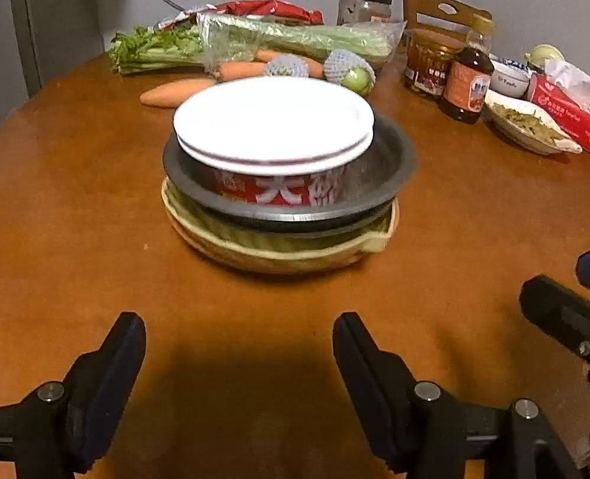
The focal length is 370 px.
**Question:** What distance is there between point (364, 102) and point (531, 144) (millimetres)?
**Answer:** 372 millimetres

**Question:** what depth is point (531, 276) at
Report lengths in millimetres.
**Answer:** 257 millimetres

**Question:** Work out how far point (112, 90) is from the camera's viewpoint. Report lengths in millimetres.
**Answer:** 406 millimetres

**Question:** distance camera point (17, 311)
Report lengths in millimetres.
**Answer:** 171 millimetres

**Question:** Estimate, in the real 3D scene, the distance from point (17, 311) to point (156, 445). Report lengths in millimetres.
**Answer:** 121 millimetres

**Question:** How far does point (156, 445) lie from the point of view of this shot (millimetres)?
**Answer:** 141 millimetres

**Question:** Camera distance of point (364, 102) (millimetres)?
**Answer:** 200 millimetres

